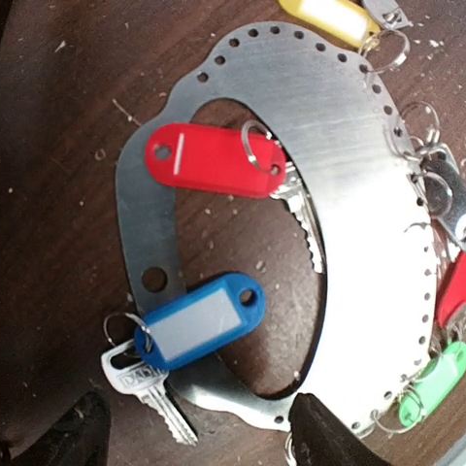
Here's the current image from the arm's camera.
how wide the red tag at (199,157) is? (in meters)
0.022 meters
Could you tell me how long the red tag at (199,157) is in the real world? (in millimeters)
48 millimeters
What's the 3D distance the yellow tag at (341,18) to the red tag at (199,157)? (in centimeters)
9.0 centimeters
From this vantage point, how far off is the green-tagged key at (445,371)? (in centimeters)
11.4 centimeters
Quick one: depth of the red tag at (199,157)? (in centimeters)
10.7 centimeters
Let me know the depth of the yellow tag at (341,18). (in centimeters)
10.7 centimeters
